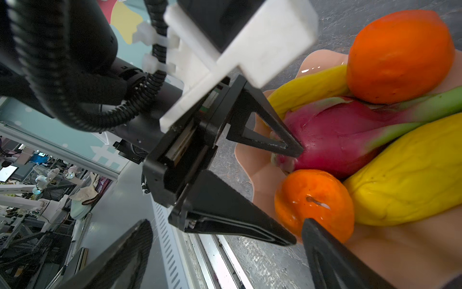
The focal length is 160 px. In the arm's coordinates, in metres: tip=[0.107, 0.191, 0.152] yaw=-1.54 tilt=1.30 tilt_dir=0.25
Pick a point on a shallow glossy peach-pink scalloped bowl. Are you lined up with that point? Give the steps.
Shallow glossy peach-pink scalloped bowl: at (413, 253)
Where the gripper would land, going straight down: (225, 230)
Error right in the picture ~ 0.087 m
Error up in the picture ~ -0.006 m
Picture right, in the arm's axes = (cos(yaw), sin(yaw)) = (cos(-1.54), sin(-1.54)) = (0.031, -1.000)
Picture up, in the arm's axes = (-sin(yaw), cos(yaw)) = (1.000, 0.031)
Move = error right * picture right + error up * picture up = 0.087 * (0.031, -1.000) + (-0.006) * (1.000, 0.031) = (-0.003, -0.087) m
Goal = tip + move = (0.107, 0.191) + (-0.003, -0.087) = (0.104, 0.104) m
Length of the move = sqrt((-0.003)**2 + (-0.087)**2) = 0.087 m
Lined up (within 0.02 m)? 0.087 >= 0.02, so no
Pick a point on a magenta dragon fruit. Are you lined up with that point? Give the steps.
Magenta dragon fruit: at (344, 129)
Where the gripper would land, going straight down: (225, 230)
Error right in the picture ~ 0.087 m
Error up in the picture ~ 0.077 m
Picture right, in the arm's axes = (cos(yaw), sin(yaw)) = (cos(-1.54), sin(-1.54)) = (0.031, -1.000)
Picture up, in the arm's axes = (-sin(yaw), cos(yaw)) = (1.000, 0.031)
Move = error right * picture right + error up * picture up = 0.087 * (0.031, -1.000) + 0.077 * (1.000, 0.031) = (0.080, -0.085) m
Goal = tip + move = (0.107, 0.191) + (0.080, -0.085) = (0.187, 0.106) m
Length of the move = sqrt(0.080**2 + (-0.085)**2) = 0.117 m
Lined up (within 0.02 m)? 0.117 >= 0.02, so no
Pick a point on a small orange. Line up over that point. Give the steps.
Small orange: at (311, 195)
Where the gripper would land, going straight down: (225, 230)
Error right in the picture ~ 0.043 m
Error up in the picture ~ 0.031 m
Picture right, in the arm's axes = (cos(yaw), sin(yaw)) = (cos(-1.54), sin(-1.54)) = (0.031, -1.000)
Picture up, in the arm's axes = (-sin(yaw), cos(yaw)) = (1.000, 0.031)
Move = error right * picture right + error up * picture up = 0.043 * (0.031, -1.000) + 0.031 * (1.000, 0.031) = (0.032, -0.042) m
Goal = tip + move = (0.107, 0.191) + (0.032, -0.042) = (0.139, 0.149) m
Length of the move = sqrt(0.032**2 + (-0.042)**2) = 0.053 m
Lined up before moving (within 0.02 m)? 0.053 >= 0.02, so no
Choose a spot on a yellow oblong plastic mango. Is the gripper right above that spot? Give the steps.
Yellow oblong plastic mango: at (408, 186)
Where the gripper would land, going straight down: (225, 230)
Error right in the picture ~ 0.104 m
Error up in the picture ~ 0.028 m
Picture right, in the arm's axes = (cos(yaw), sin(yaw)) = (cos(-1.54), sin(-1.54)) = (0.031, -1.000)
Picture up, in the arm's axes = (-sin(yaw), cos(yaw)) = (1.000, 0.031)
Move = error right * picture right + error up * picture up = 0.104 * (0.031, -1.000) + 0.028 * (1.000, 0.031) = (0.031, -0.103) m
Goal = tip + move = (0.107, 0.191) + (0.031, -0.103) = (0.138, 0.088) m
Length of the move = sqrt(0.031**2 + (-0.103)**2) = 0.108 m
Lined up (within 0.02 m)? 0.108 >= 0.02, so no
